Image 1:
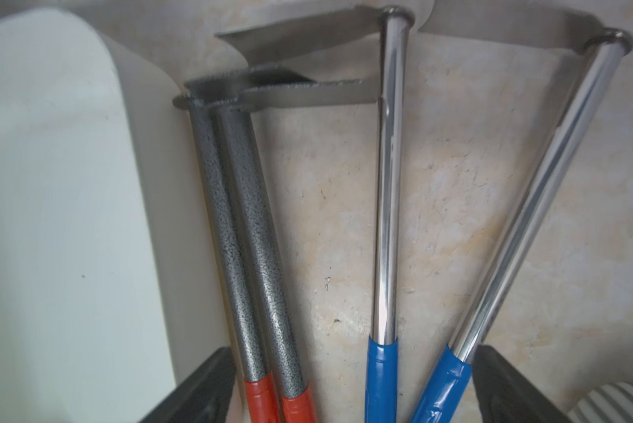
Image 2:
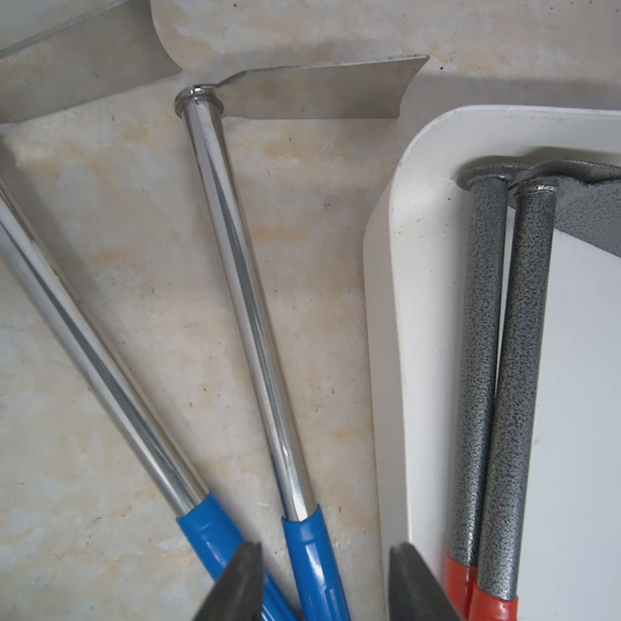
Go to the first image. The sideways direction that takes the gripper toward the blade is right.
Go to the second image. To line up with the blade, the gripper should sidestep left.
